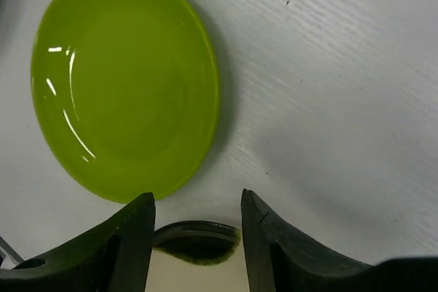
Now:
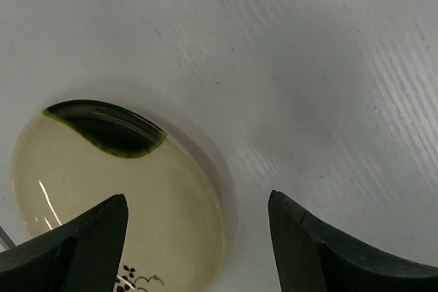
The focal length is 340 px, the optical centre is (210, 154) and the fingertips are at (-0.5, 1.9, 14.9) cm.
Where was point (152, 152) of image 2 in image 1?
[235, 252]
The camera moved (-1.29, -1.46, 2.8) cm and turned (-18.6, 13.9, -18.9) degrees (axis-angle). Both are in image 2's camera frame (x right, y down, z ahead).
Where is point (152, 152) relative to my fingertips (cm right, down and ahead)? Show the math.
In image 1: (235, 252)
Lens distortion: small
Without the rotation = (235, 252) rotated by (18.6, -13.9, 18.9) degrees = (139, 130)
Shift in y = 130 - 152 = -22 px
Pixels from centre = 130 - 154 = -24 px
Depth = (focal length * move down - pixels from centre * move ahead) / shift = (340 * (-1.46) - (-24) * 2.8) / (-22) = (-496.4 - (-67.2)) / (-22) = -429.2 / (-22) = 19.5 cm
Right of the camera = (x - centre x) * depth / focal length = (152 - 210) * 19.5 / 340 = -3.3 cm
Down from the camera = (y - centre y) * depth / focal length = (152 - 154) * 19.5 / 340 = -0.1 cm
From the fingertips = (right, down, depth) - fingertips = (-3.3, -0.1, 19.5) - (-0.5, 1.9, 14.9) = (-2.8, -2.0, 4.6) cm
Between the fingers? no
